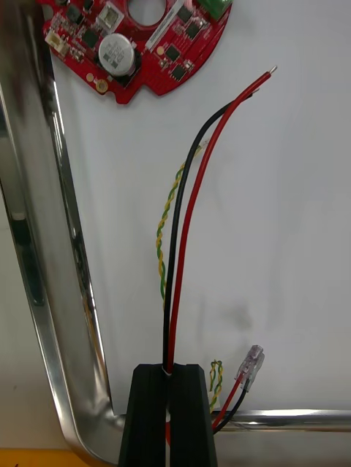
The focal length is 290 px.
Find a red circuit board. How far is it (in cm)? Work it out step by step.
Pixel: (155, 68)
Edges: (53, 52), (211, 52)
Span in the image = 211 − 53 = 158 px
Actual span ≈ 7.7 cm
Distance = focal length × actual span ÷ span in the image = 290 × 7.7 ÷ 158 = 14.1 cm
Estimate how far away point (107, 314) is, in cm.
18.5
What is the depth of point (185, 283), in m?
0.174
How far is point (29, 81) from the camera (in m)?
0.142
